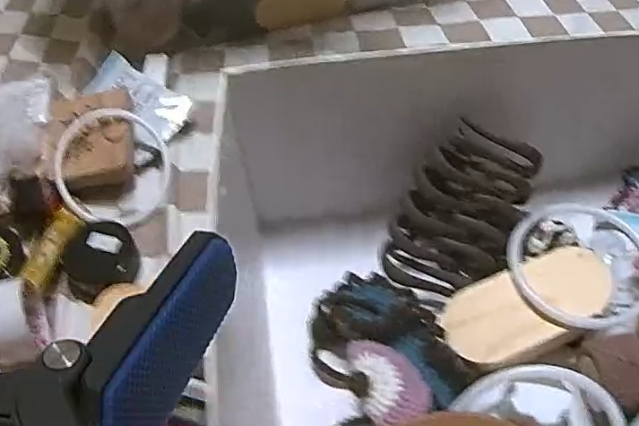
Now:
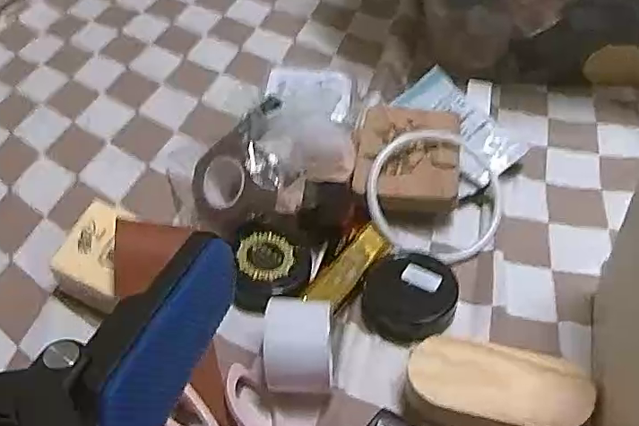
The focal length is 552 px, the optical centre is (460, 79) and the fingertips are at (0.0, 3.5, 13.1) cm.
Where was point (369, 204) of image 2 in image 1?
[59, 188]
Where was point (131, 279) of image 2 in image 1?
out of view
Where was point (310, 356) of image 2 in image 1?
[11, 325]
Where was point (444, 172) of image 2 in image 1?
[117, 145]
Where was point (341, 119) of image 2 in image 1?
[43, 119]
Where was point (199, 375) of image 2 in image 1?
out of view
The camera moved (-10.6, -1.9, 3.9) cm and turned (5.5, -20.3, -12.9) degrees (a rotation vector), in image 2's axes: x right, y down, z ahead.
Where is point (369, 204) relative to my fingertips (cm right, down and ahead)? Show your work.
Same point in image 1: (59, 188)
Lens distortion: too large to triangulate
Estimated depth ≈ 30.7 cm
Right of the camera ≈ -5.2 cm
Down from the camera ≈ 7.2 cm
From the fingertips = (right, down, depth) − fingertips = (-5.2, 7.2, 30.7) − (0.0, 3.5, 13.1) = (-5.2, 3.7, 17.6) cm
If I closed now, would that point be between the fingertips? no
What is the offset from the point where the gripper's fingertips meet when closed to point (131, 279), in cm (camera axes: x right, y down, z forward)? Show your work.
Same point in image 1: out of view, so can't triangulate
Estimated depth ≈ 20.3 cm
Right of the camera ≈ -14.7 cm
Down from the camera ≈ 8.9 cm
From the fingertips = (right, down, depth) − fingertips = (-14.7, 8.9, 20.3) − (0.0, 3.5, 13.1) = (-14.7, 5.4, 7.2) cm
If I closed now, would that point be between the fingertips? no
